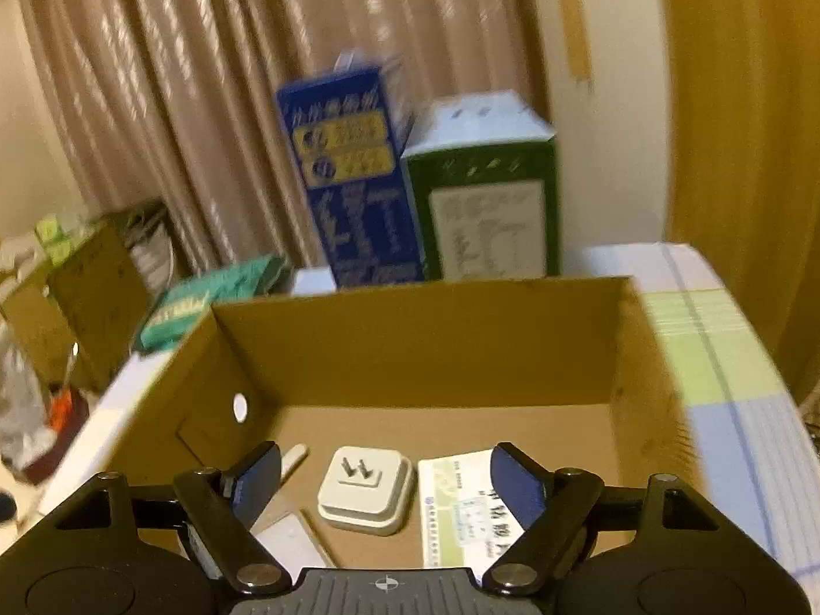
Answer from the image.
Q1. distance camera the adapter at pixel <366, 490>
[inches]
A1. 11.6 in.

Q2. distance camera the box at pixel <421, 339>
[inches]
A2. 12.8 in.

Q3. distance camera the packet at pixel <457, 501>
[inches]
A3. 10.9 in.

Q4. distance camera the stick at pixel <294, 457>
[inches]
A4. 14.2 in.

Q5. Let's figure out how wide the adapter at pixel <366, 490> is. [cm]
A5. 6.6 cm.

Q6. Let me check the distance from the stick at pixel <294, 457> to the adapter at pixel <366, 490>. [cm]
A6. 9.4 cm.

